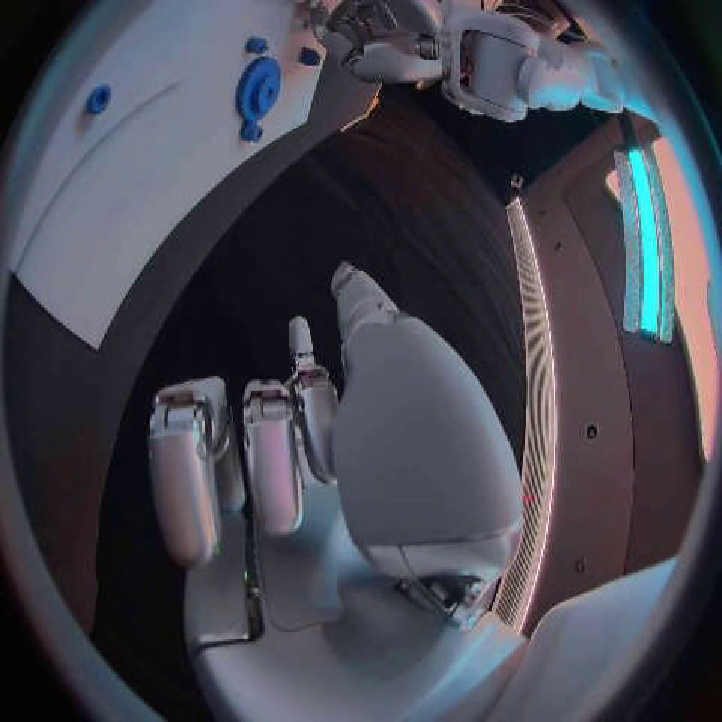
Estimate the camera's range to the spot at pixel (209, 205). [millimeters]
about 181 millimeters
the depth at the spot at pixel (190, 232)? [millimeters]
about 173 millimeters
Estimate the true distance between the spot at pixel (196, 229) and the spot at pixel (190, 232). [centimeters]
about 1.1 centimeters
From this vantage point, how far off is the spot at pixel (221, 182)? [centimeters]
about 17.7 centimeters
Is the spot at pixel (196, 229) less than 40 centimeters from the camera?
yes
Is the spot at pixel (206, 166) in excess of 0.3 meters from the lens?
no
